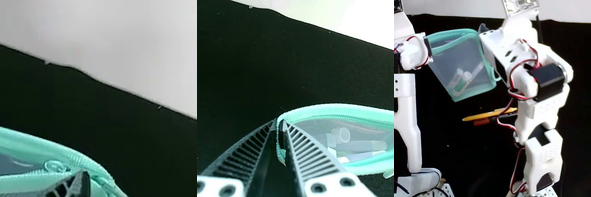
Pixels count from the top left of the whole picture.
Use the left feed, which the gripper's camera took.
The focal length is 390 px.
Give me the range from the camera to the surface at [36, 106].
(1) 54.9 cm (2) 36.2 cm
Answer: 1
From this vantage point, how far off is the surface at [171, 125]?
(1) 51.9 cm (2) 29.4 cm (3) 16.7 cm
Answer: 1
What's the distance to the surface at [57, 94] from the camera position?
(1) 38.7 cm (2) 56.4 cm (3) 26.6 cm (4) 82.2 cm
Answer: 2
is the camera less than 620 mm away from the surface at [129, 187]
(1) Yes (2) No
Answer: 1
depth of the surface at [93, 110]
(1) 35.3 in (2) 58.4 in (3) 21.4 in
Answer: 3
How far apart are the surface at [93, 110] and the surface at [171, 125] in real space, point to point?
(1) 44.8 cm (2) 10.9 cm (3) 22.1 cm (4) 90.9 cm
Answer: 2
